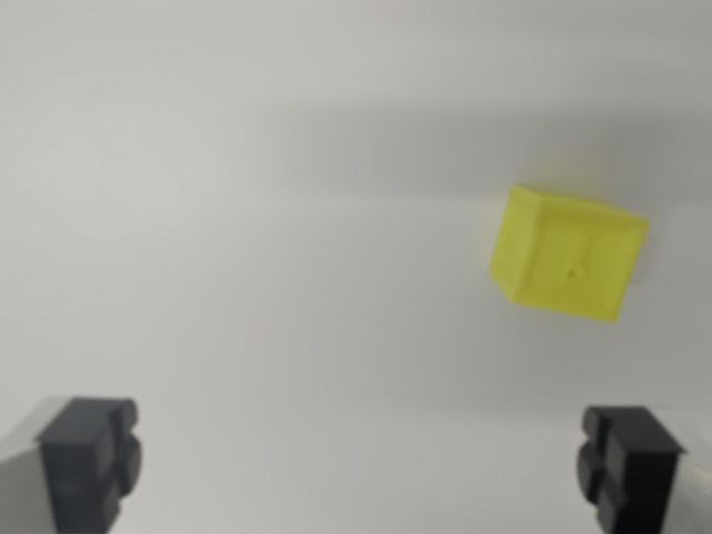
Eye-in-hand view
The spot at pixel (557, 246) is 5.2 cm above the tabletop.
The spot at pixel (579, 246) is 5.1 cm above the tabletop.
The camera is 31.9 cm above the tabletop.
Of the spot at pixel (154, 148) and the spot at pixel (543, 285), the spot at pixel (154, 148) is lower.
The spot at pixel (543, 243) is 5.2 cm above the tabletop.
